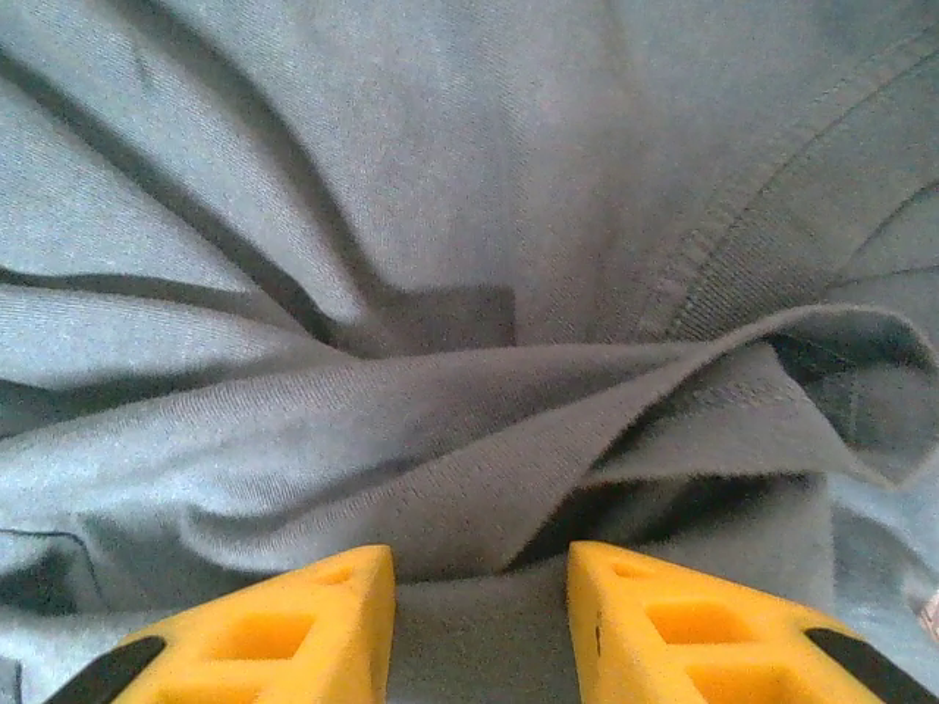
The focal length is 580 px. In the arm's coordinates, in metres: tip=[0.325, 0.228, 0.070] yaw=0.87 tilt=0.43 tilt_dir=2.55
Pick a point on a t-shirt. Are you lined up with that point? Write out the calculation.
T-shirt: at (474, 286)
Going straight down, the gripper lands at: (481, 562)
Gap right in the image: about -0.001 m
Gap up in the image: about 0.050 m
Image right, in the arm's axes = (cos(yaw), sin(yaw)) = (cos(0.87), sin(0.87)) = (0.645, 0.764)
Image up, in the arm's axes = (-sin(yaw), cos(yaw)) = (-0.764, 0.645)
Move = gap right * image right + gap up * image up = -0.001 * (0.645, 0.764) + 0.050 * (-0.764, 0.645) = (-0.039, 0.031) m
New position = tip + move = (0.325, 0.228) + (-0.039, 0.031) = (0.286, 0.259) m
Distance to move = sqrt((-0.039)^2 + 0.031^2) = 0.050 m
Lined up (within 0.02 m)? 0.050 >= 0.02, so no
